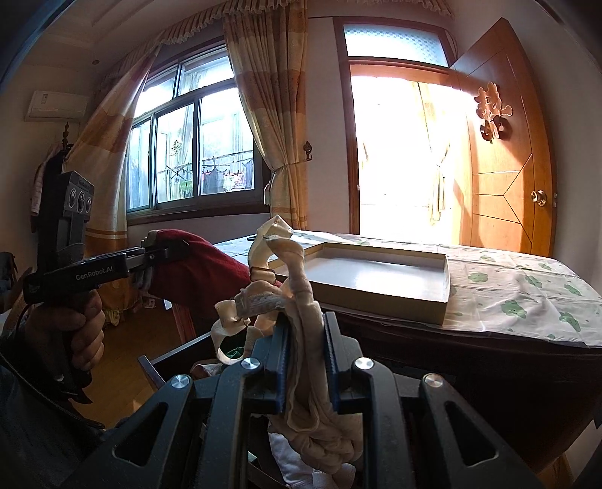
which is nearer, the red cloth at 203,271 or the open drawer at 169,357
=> The nearer one is the red cloth.
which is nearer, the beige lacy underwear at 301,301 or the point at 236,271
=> The nearer one is the beige lacy underwear at 301,301.
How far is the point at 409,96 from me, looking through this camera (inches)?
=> Roughly 89.9 in from the viewpoint.
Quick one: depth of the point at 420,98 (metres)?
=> Roughly 2.250 m from the viewpoint.
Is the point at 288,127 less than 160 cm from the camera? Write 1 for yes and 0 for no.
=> 1
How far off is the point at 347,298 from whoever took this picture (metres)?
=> Estimated at 0.294 m.
